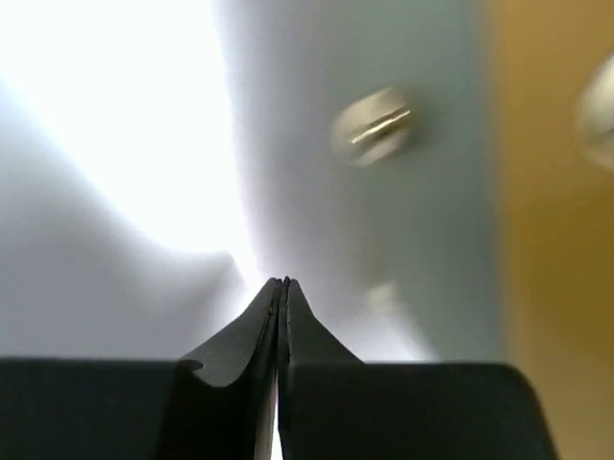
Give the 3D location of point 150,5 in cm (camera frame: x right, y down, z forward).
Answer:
(-5.8, -8.2, 15.5)

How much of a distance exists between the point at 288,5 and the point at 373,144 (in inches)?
2.77

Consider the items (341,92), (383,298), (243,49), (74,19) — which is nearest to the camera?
(74,19)

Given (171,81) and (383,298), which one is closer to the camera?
(171,81)

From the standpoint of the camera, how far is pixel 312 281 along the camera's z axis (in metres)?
0.20

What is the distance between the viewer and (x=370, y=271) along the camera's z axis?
0.21 m

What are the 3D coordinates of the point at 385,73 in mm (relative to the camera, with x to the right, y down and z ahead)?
(37, -74, 200)

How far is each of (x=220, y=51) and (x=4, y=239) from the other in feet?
0.35

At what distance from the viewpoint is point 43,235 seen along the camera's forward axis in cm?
14.9

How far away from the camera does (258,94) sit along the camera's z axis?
0.18 metres

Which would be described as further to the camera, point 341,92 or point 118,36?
point 341,92

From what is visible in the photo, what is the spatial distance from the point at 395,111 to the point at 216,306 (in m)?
0.12

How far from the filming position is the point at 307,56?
184 millimetres

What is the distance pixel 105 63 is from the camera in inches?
5.95

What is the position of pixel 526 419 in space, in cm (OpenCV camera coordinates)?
(1.6, 1.4, 3.1)

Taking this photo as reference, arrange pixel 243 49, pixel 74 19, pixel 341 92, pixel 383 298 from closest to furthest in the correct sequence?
pixel 74 19 → pixel 243 49 → pixel 341 92 → pixel 383 298

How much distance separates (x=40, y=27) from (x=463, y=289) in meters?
0.22

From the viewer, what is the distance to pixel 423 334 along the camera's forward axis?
0.23 m

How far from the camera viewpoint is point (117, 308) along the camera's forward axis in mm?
163

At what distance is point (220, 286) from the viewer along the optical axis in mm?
180

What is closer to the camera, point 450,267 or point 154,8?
point 154,8

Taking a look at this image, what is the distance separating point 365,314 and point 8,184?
16.2 cm

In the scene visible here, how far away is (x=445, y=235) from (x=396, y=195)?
35 mm
